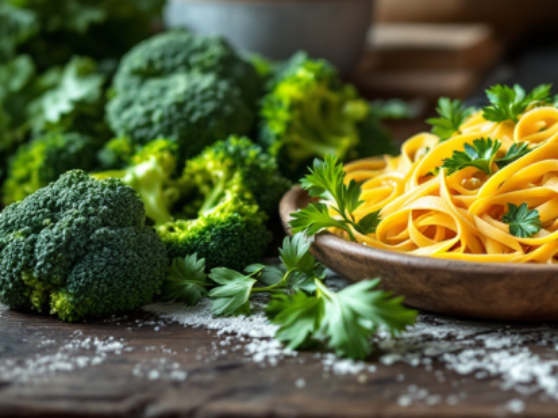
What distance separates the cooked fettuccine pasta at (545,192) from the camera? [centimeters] About 80.8 cm
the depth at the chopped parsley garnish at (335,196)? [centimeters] About 81.0 cm
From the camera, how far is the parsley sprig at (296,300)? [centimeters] About 77.1 cm
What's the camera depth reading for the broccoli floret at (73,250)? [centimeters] About 80.5 cm
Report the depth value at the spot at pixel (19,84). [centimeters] About 99.7 cm
